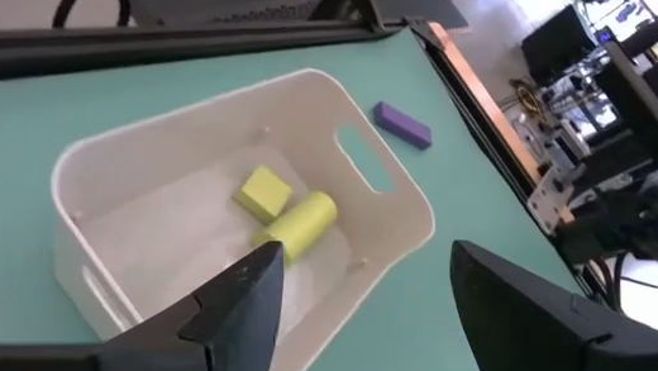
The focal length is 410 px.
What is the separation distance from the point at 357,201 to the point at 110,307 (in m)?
0.187

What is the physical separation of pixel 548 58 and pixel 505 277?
4155 mm

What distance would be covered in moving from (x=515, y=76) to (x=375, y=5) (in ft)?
11.489

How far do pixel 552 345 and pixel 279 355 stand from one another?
0.664 ft

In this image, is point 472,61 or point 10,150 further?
point 472,61

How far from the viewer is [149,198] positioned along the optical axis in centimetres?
24.4

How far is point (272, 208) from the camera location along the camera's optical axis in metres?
0.282

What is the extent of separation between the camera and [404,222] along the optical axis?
0.946ft

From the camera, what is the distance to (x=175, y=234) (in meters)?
0.244

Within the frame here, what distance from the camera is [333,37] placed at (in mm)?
440

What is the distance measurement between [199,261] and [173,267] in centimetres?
1.6

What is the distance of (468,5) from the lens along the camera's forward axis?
368.9 cm

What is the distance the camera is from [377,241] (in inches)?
12.05

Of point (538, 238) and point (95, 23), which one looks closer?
point (538, 238)

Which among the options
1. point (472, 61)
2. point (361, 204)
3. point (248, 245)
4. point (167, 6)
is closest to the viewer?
point (248, 245)

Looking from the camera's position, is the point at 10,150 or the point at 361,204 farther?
the point at 361,204

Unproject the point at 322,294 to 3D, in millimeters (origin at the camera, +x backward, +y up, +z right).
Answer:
(-288, -77, -5)

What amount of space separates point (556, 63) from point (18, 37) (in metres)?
4.096

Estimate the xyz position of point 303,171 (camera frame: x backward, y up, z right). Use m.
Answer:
(-0.324, 0.011, -0.020)

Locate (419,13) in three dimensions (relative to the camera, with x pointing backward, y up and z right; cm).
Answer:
(-291.9, 122.1, 64.2)

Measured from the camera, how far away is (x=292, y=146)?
1.044 feet

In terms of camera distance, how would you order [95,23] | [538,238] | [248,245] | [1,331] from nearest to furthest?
[1,331]
[248,245]
[538,238]
[95,23]

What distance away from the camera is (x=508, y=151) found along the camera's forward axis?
1.875 ft
